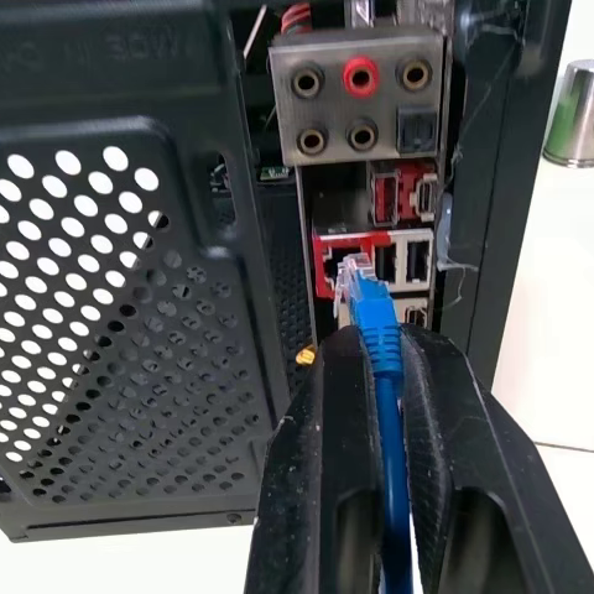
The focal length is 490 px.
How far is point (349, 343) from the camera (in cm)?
8.5
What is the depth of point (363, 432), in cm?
6.5
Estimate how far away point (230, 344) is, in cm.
14.6
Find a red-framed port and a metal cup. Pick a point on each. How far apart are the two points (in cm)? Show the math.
Red-framed port: pixel (339, 262), depth: about 13.5 cm
Metal cup: pixel (583, 111), depth: about 43.3 cm
Offset in the image plane: about 27.4 cm
Depth offset = 43.3 - 13.5 = 29.8 cm
Straight-line distance = sqrt(offset in the image plane^2 + depth offset^2) = sqrt(27.4^2 + 29.8^2) = 40.5 cm
